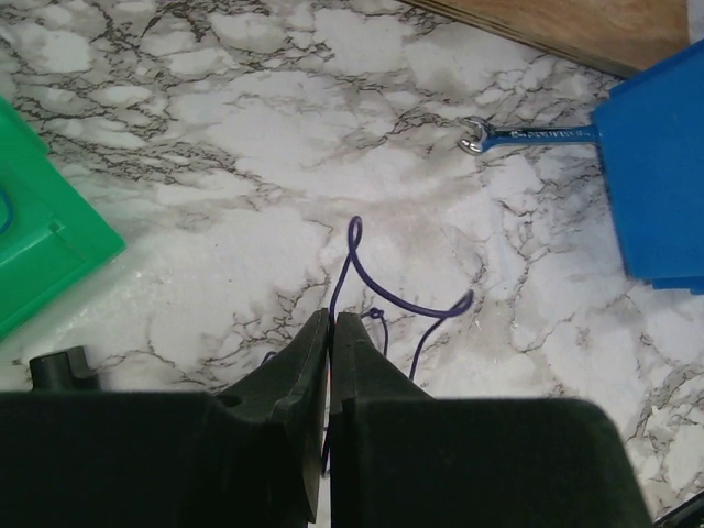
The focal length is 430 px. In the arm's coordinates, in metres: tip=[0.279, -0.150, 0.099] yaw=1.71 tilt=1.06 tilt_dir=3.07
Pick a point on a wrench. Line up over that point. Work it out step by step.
Wrench: at (482, 136)
Where the gripper would land: (287, 327)
Error right in the image ≈ 0.122 m
Error up in the image ≈ 0.121 m
Image right, in the arm's axes = (cos(yaw), sin(yaw)) = (cos(1.71), sin(1.71)) = (-0.139, 0.990)
Image up, in the arm's axes = (-sin(yaw), cos(yaw)) = (-0.990, -0.139)
Move = error right × image right + error up × image up = 0.122 × (-0.139, 0.990) + 0.121 × (-0.990, -0.139) = (-0.137, 0.104) m
New position = tip + move = (0.279, -0.150) + (-0.137, 0.104) = (0.142, -0.046) m
Length of the move = √((-0.137)² + 0.104²) = 0.172 m
Already lined up (within 0.02 m)? 0.172 ≥ 0.02, so no
